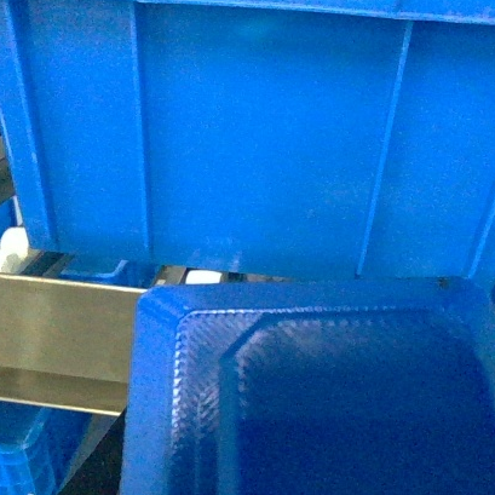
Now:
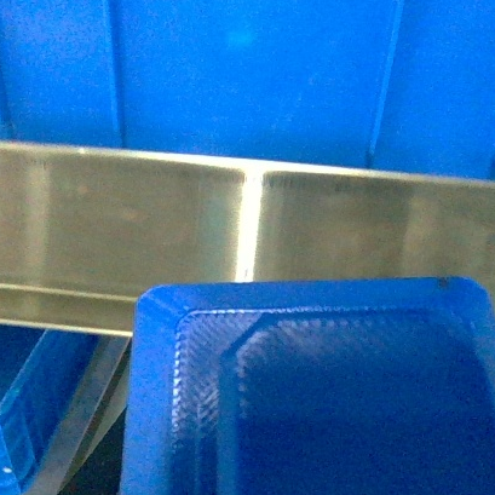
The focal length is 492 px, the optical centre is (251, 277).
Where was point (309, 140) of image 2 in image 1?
[307, 260]
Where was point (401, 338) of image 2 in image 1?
on the gripper
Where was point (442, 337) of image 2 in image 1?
on the gripper
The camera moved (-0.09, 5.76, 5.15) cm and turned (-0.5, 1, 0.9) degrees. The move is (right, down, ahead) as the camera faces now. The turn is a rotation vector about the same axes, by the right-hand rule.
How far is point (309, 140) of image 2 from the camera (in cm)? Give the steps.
Same point in image 1: (307, 260)
Lens distortion: small
Without the rotation = (307, 260) rotated by (0.5, -1, -0.9) degrees = (298, 255)
Disparity in y = 255 - 140 = 115 px
Pixels from centre = 255 - 277 = -22 px
Depth = (focal length · move down - pixels from centre · move ahead) / disparity = (492 · 5.76 - (-22) · 5.15) / 115 = (2833.92 - (-113.3)) / 115 = 2947.22 / 115 = 25.6 cm
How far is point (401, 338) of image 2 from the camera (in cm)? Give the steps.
Same point in image 1: it moves with the camera, so can't triangulate
Depth ≈ 6.4 cm
